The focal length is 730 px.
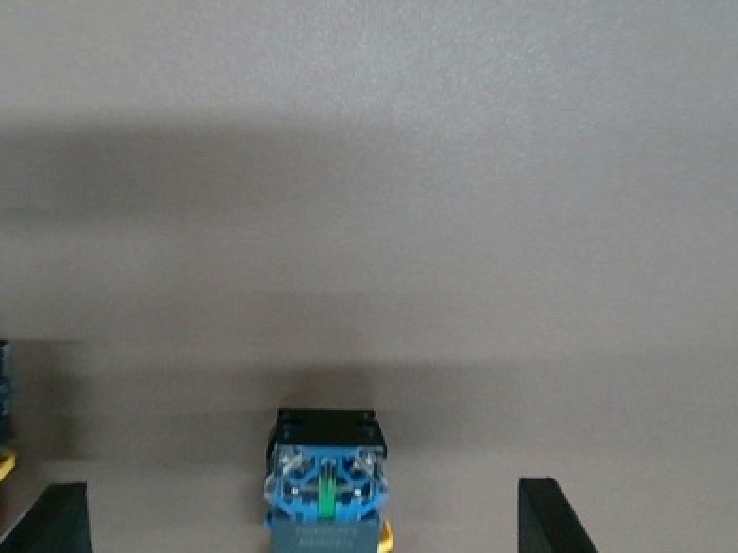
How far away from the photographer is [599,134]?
0.233m

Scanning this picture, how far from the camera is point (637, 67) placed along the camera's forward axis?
9.01 inches

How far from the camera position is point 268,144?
0.732 feet

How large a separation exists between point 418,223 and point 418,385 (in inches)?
2.16

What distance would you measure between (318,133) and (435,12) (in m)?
0.051

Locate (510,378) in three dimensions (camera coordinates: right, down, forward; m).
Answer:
(0.047, 0.034, 0.249)

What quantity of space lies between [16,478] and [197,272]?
92 mm

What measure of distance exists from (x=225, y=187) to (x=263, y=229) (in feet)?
0.057

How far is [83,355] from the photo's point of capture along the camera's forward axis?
233mm

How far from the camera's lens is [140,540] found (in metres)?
0.249

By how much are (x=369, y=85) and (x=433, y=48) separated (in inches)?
0.90

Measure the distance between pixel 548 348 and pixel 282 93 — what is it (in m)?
0.121

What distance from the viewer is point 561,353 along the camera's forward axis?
0.249 metres

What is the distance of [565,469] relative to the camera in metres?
0.259

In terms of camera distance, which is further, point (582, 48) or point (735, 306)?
point (735, 306)

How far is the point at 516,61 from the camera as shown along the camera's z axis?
0.738 feet

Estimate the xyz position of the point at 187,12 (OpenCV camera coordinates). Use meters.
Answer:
(-0.054, -0.079, 0.211)

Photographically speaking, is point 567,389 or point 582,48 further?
point 567,389

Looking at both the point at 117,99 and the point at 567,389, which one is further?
the point at 567,389

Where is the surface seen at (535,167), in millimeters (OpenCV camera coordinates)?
(53, -35, 233)

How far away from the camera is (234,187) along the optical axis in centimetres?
22.5
